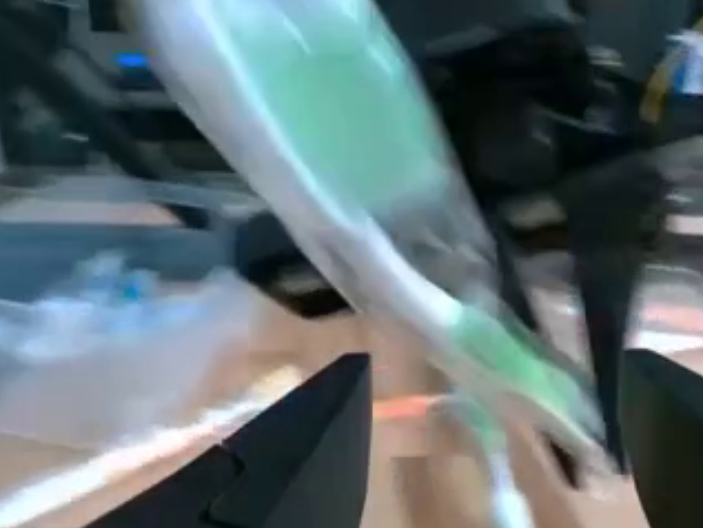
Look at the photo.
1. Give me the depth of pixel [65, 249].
Estimated at 54.0 cm.
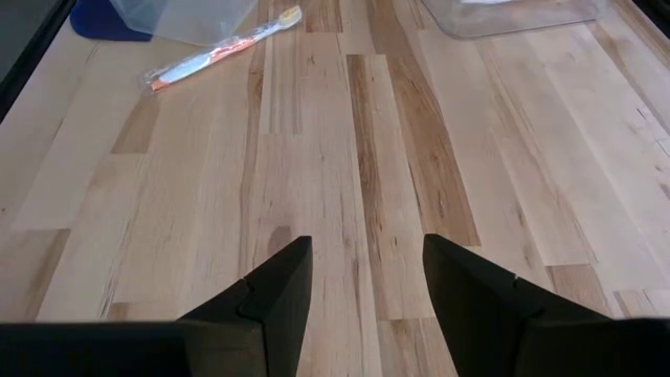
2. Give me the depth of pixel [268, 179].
Estimated at 28.2 cm.
